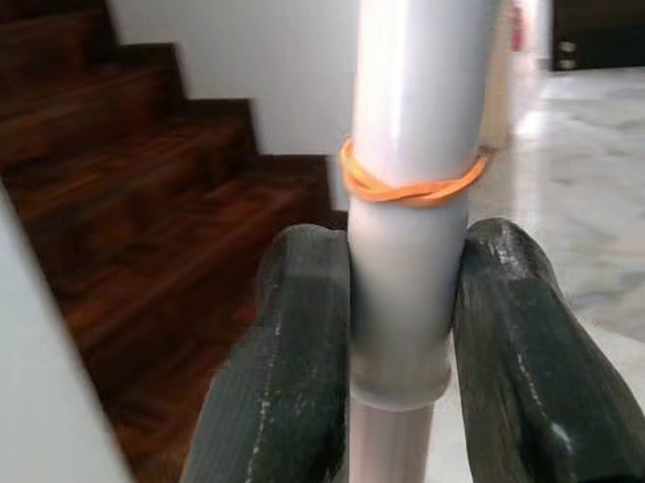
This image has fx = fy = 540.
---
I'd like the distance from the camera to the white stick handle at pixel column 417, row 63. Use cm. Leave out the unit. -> 6.9
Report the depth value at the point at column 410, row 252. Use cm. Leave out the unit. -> 8.1
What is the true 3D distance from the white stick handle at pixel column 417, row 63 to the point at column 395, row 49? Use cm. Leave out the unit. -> 0.3
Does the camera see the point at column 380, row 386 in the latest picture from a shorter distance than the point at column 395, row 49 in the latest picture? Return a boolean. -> False
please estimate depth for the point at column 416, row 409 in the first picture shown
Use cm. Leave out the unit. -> 10.3
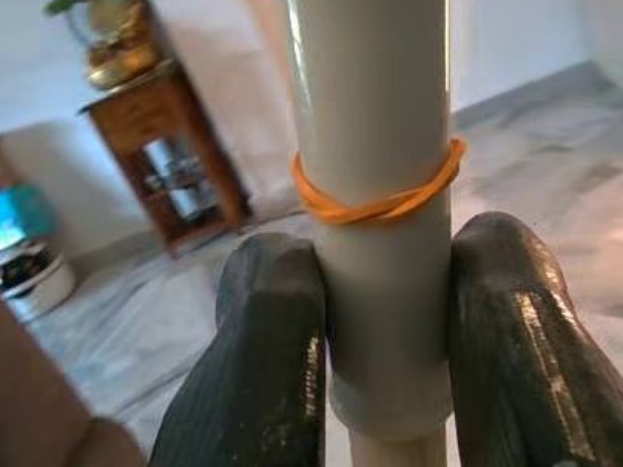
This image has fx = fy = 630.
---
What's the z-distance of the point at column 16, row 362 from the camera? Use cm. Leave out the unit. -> 78.0
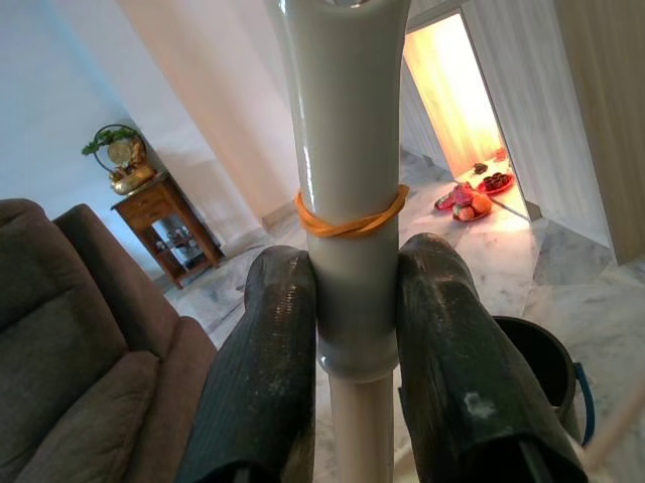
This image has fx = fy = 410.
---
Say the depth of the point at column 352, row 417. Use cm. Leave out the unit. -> 11.5
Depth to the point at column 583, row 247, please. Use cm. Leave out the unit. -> 130.7
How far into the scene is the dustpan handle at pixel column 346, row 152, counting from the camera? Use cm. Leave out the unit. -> 7.4
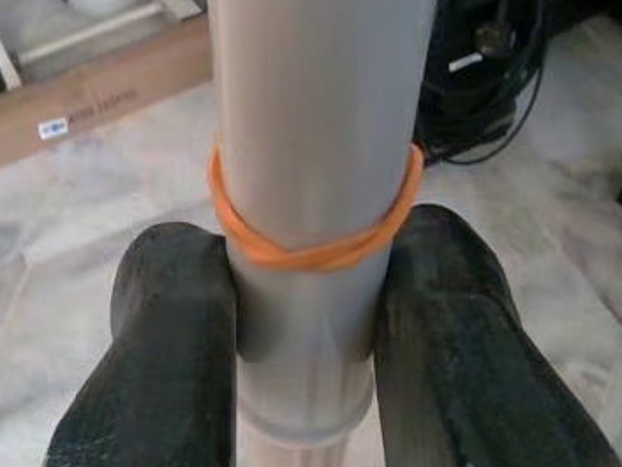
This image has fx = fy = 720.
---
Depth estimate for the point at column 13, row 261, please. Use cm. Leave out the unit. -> 105.8
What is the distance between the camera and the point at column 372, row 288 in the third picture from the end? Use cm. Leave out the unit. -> 8.5
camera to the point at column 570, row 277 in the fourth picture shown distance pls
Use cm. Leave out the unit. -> 101.2
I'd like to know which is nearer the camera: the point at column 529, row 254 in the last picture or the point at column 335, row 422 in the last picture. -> point at column 335, row 422 in the last picture
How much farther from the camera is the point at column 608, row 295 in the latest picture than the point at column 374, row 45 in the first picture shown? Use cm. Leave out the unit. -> 92.8
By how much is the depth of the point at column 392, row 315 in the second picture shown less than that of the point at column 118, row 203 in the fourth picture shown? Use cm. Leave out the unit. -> 103.6
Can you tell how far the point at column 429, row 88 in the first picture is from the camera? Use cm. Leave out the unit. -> 7.1
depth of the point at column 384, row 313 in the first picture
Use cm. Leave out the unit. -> 8.9
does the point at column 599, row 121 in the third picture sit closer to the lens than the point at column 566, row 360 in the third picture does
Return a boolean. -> False
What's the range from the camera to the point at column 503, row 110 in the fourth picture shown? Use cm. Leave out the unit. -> 106.2
